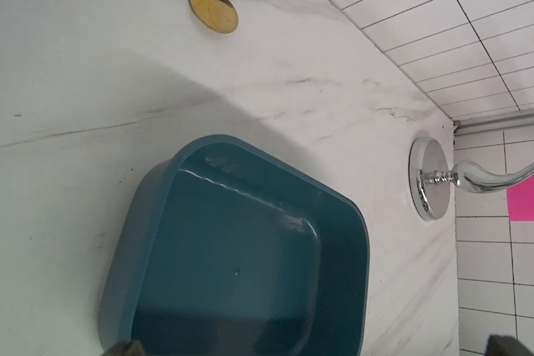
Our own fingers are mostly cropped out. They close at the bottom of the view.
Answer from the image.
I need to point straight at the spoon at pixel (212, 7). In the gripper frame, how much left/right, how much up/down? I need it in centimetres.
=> The gripper should go 8.5 centimetres left and 4.4 centimetres up.
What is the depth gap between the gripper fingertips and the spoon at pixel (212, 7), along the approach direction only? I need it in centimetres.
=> Looks like 29.9 centimetres.
